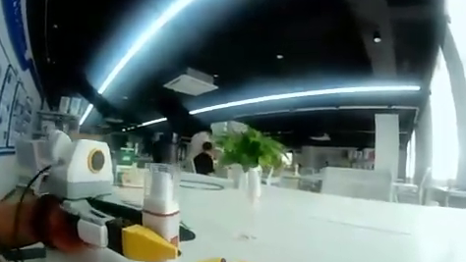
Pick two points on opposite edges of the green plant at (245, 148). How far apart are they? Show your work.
True size ≈ 30.1 cm
Endpoints: (222, 151), (282, 145)
Size in the image = √((282 - 222)² + (151 - 145)²) = 60 px
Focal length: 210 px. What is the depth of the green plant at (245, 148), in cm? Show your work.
Distance = focal length × true size / size in the image = 210 × 30.1 / 60 = 105.3 cm
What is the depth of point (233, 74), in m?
3.731
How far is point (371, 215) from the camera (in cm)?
56.9
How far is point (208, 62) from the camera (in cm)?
337.5
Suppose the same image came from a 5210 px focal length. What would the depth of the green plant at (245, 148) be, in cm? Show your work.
Distance = focal length × true size / size in the image = 5210 × 30.1 / 60 = 2613.7 cm
